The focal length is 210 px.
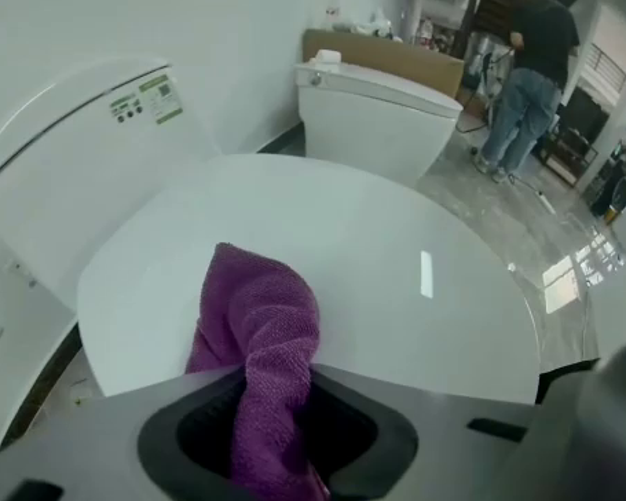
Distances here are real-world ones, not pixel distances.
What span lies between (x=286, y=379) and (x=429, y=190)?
1305mm

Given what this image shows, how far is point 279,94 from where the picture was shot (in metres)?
0.958

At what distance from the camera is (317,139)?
938 millimetres

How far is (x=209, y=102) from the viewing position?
620 mm

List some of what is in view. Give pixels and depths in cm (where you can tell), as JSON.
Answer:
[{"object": "toilet lid", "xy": [407, 262]}, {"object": "person", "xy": [526, 64]}, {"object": "cistern", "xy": [85, 153], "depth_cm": 17.1}, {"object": "purple cloth", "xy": [259, 313]}]

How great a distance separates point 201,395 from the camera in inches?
2.40

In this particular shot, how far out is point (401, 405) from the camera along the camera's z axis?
6.6 cm

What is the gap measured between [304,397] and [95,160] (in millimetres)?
375

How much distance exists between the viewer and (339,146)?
0.935 meters

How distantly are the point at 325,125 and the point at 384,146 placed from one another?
0.271 metres

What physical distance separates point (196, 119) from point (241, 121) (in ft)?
2.023

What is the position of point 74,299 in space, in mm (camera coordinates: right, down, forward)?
(-332, 66, 173)

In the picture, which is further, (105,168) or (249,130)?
(249,130)

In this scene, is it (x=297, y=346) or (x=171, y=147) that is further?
(x=171, y=147)

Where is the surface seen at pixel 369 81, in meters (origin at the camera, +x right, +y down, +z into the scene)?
(0.234, -0.624, 0.677)

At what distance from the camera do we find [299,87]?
0.757 metres

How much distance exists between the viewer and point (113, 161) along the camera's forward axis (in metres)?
0.213

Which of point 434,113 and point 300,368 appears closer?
point 300,368
